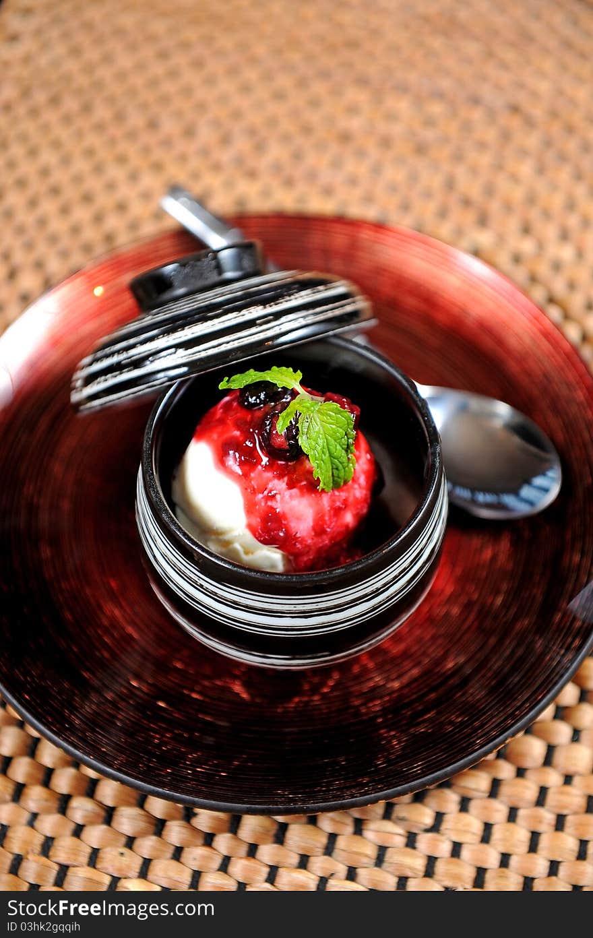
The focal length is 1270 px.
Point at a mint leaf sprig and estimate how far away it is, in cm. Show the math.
Pixel: (311, 424)
Endpoints: (253, 368), (353, 474)
Size in the image = sqrt((353 - 253)^2 + (474 - 368)^2) = 146 px
True size ≈ 4.0 cm
Depth = focal length * true size / size in the image = 1270 * 4.0 / 146 = 34.8 cm
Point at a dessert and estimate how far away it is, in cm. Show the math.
Pixel: (277, 475)
Endpoints: (263, 371), (288, 571)
Size in the image = sqrt((288 - 263)^2 + (571 - 371)^2) = 202 px
True size ≈ 5.7 cm
Depth = focal length * true size / size in the image = 1270 * 5.7 / 202 = 35.8 cm
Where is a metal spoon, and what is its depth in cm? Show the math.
Pixel: (461, 419)
Endpoints: (169, 191), (552, 501)
Size in the image = sqrt((552 - 169)^2 + (501 - 191)^2) = 493 px
True size ≈ 16.0 cm
Depth = focal length * true size / size in the image = 1270 * 16.0 / 493 = 41.2 cm
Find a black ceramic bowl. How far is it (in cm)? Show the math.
Pixel: (322, 593)
Endpoints: (189, 631), (426, 411)
Size in the image = sqrt((426 - 189)^2 + (631 - 411)^2) = 323 px
True size ≈ 8.9 cm
Depth = focal length * true size / size in the image = 1270 * 8.9 / 323 = 35.0 cm
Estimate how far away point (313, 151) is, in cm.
53.7
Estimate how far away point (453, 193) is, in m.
0.520
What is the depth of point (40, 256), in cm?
49.6
